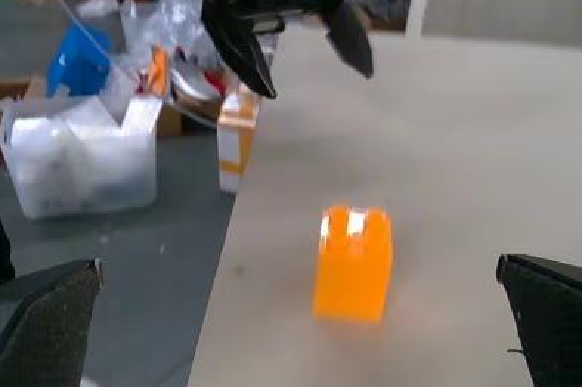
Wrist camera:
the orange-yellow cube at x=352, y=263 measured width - 3.1 cm
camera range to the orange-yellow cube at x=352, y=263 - 24.3 cm
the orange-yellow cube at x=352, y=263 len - 5.1 cm
